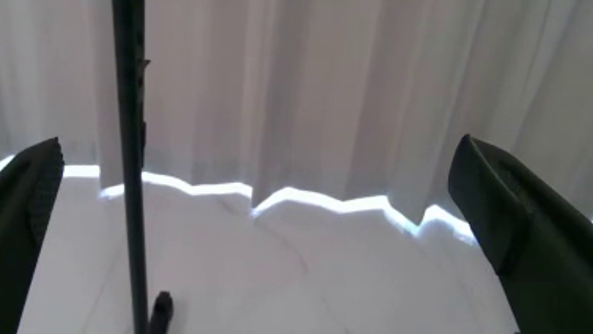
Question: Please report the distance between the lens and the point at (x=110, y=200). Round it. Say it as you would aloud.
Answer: one hundred thirty centimetres

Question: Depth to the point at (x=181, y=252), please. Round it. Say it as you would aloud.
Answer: one hundred nineteen centimetres

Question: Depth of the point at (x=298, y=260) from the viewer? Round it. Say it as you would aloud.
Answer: one hundred twenty-three centimetres

